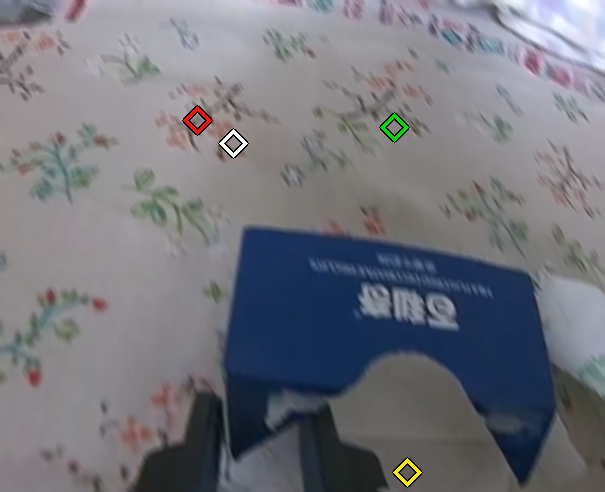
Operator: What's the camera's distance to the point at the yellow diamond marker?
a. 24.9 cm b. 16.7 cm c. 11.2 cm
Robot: c
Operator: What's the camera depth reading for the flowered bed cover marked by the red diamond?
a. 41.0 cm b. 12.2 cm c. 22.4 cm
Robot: c
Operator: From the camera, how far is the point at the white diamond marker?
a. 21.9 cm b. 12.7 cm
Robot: a
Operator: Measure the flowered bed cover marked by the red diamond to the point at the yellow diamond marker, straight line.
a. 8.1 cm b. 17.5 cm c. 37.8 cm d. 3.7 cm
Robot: b
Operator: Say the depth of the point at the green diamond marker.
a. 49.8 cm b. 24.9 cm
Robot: b
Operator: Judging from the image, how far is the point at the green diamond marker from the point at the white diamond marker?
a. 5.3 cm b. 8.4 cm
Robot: b
